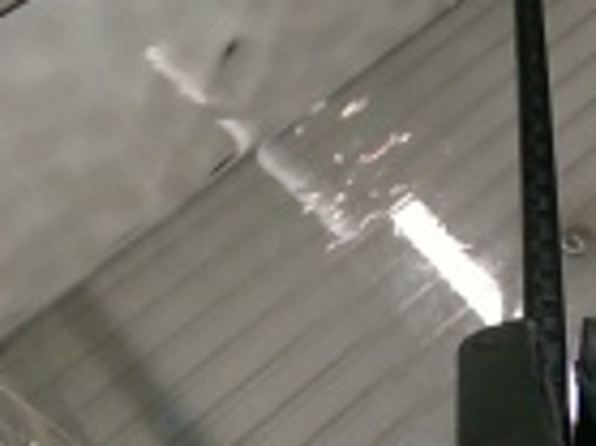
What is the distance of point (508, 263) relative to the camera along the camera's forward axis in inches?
8.36

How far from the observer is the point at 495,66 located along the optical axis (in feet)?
0.79

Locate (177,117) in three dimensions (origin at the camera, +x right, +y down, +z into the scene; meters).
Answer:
(-0.026, -0.023, 0.221)

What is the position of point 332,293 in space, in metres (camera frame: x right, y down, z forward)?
(0.009, 0.016, 0.218)

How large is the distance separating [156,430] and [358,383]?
0.05 metres

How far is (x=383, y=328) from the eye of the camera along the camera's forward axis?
210 millimetres

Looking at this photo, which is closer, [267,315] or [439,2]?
[267,315]

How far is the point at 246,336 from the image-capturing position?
0.712 ft

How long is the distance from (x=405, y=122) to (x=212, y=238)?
0.183 ft

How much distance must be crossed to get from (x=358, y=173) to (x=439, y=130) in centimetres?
2.3

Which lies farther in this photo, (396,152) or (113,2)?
(396,152)

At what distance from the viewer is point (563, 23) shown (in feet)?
0.80

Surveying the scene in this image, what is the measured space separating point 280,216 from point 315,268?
0.056 feet

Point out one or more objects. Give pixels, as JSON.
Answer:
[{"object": "thin black chopstick", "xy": [538, 135]}]

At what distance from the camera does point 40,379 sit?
22.3cm

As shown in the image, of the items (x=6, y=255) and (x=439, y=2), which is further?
(x=439, y=2)

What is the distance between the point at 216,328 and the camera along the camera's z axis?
0.722ft

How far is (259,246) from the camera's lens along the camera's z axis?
22.8cm
